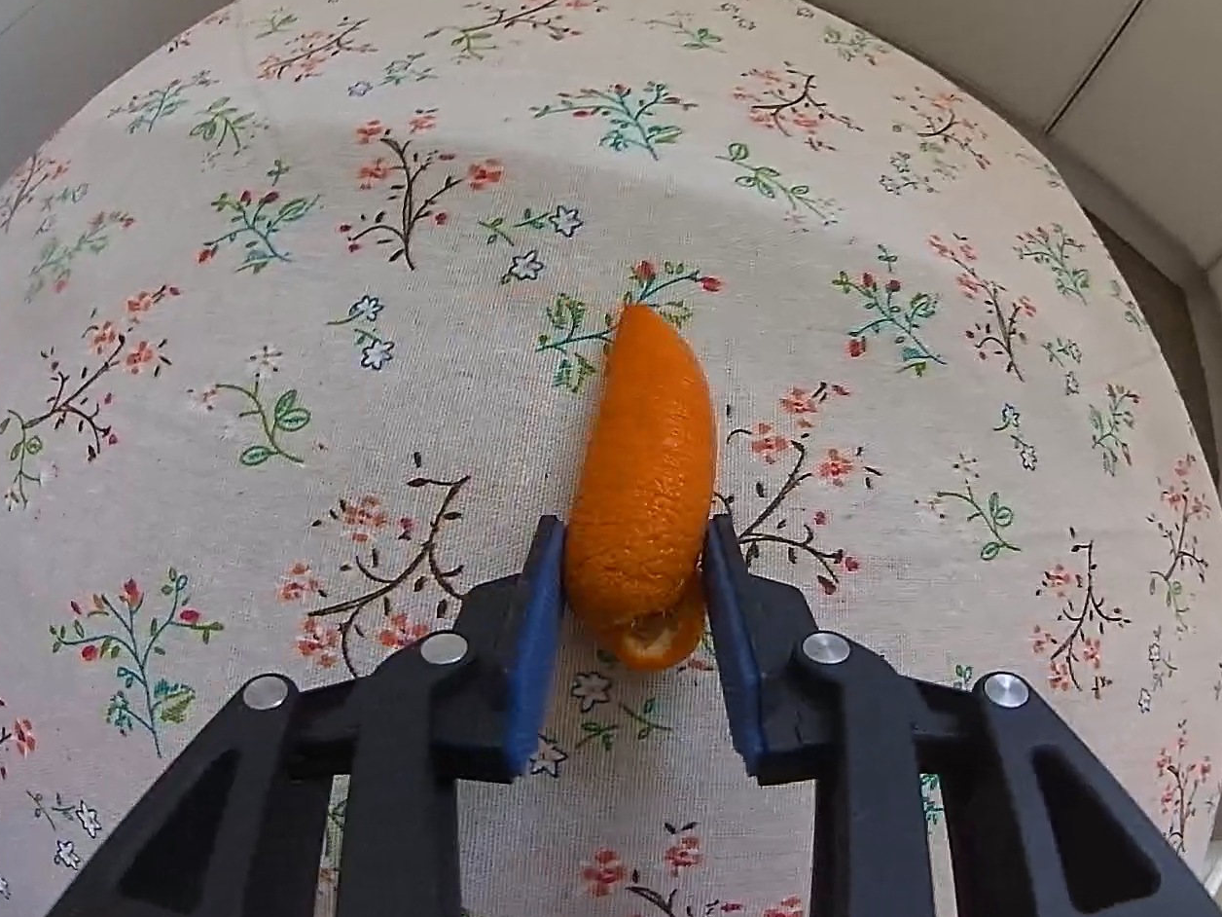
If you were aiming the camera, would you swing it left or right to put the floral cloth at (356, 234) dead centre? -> Left.
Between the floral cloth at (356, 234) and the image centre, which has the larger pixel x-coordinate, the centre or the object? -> The centre.
